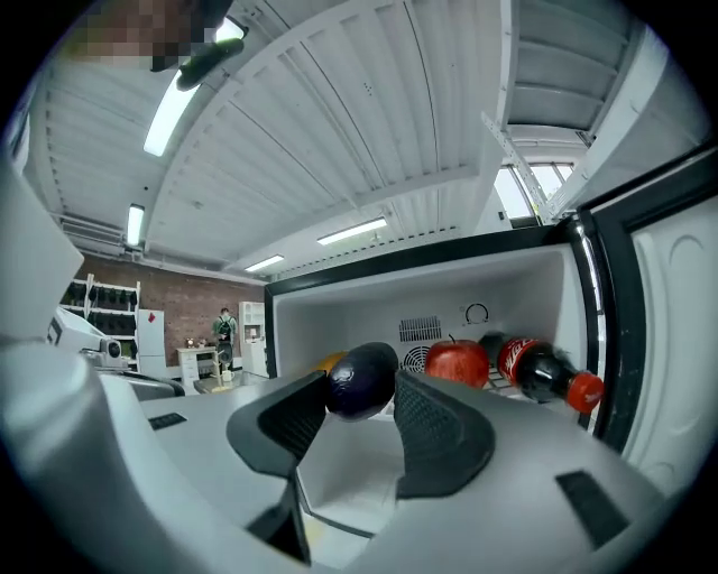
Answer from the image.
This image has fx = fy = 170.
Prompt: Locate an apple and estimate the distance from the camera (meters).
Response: column 458, row 364, 0.16 meters

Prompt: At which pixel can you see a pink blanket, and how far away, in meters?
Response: No pink blanket in view, so I can't say.

